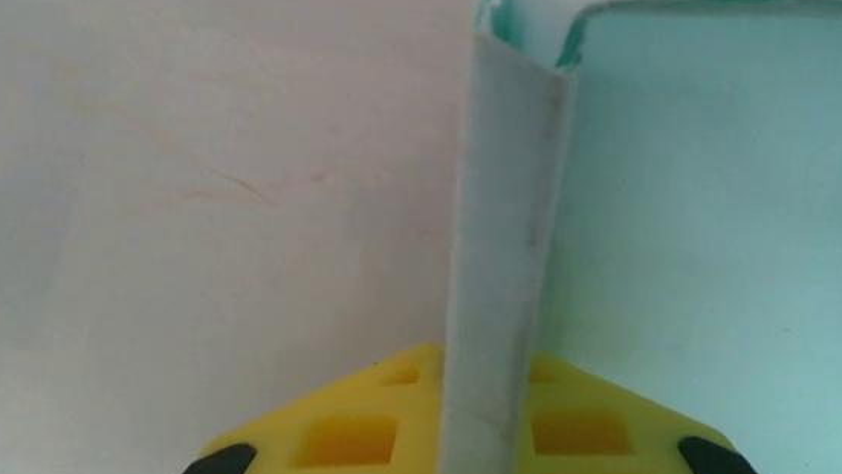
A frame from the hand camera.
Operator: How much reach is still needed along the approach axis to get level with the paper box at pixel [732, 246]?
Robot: about 2.7cm
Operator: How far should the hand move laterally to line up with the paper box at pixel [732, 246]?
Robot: right: 5.1cm
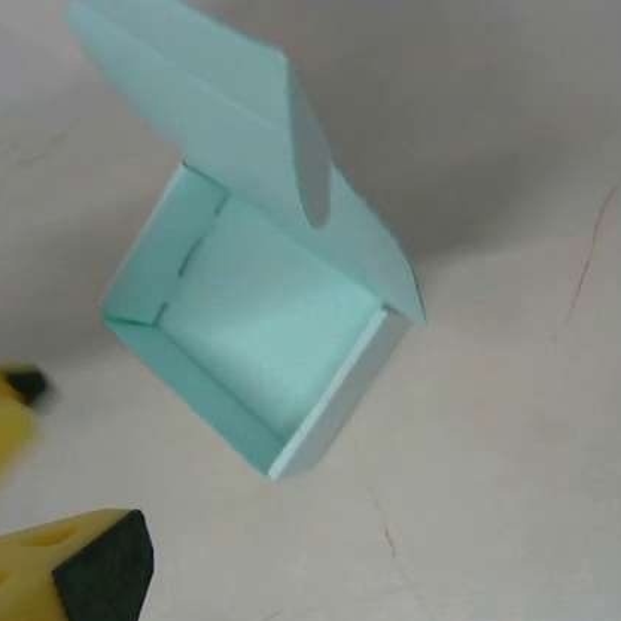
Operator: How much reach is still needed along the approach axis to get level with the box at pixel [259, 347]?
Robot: about 23.0cm
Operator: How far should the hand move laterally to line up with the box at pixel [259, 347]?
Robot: left: 8.5cm
